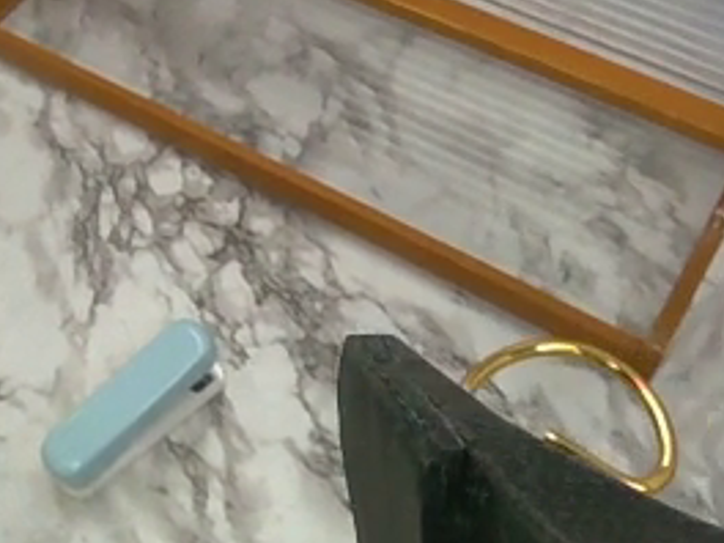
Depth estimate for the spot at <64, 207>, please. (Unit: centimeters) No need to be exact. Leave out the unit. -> 65
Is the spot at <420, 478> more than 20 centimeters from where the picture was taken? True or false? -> False.
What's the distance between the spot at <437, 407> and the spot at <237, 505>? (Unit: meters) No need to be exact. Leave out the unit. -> 0.46
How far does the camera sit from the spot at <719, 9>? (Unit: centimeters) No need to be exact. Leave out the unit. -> 70
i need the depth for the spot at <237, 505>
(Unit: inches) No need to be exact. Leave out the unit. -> 22
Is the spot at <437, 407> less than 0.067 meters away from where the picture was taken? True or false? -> False.
